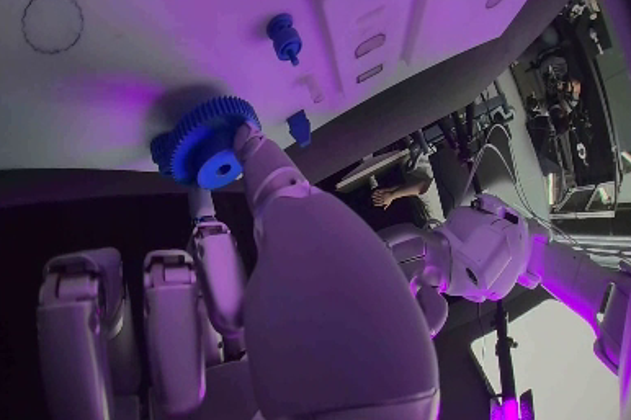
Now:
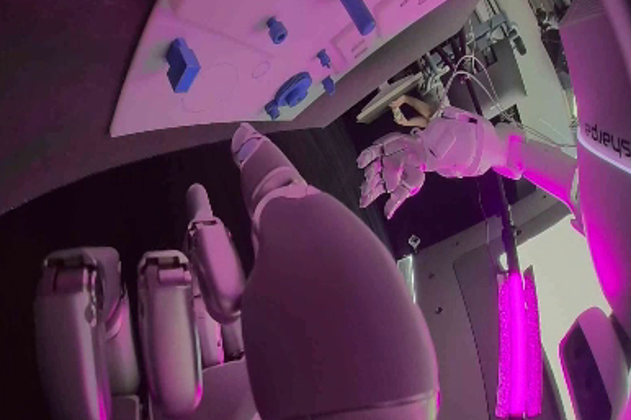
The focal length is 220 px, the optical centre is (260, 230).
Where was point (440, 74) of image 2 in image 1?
[429, 153]
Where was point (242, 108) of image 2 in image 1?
[80, 143]
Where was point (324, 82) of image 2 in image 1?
[291, 121]
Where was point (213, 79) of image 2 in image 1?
out of view
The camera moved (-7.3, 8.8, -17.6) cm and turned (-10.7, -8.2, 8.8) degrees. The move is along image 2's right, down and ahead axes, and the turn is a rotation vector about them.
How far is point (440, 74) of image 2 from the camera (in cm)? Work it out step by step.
In image 1: (429, 153)
Lens distortion: too large to triangulate
Depth by eye ≈ 98.3 cm
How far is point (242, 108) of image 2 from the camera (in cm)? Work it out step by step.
In image 1: (80, 143)
Lens distortion: too large to triangulate
Depth by eye ≈ 28.2 cm
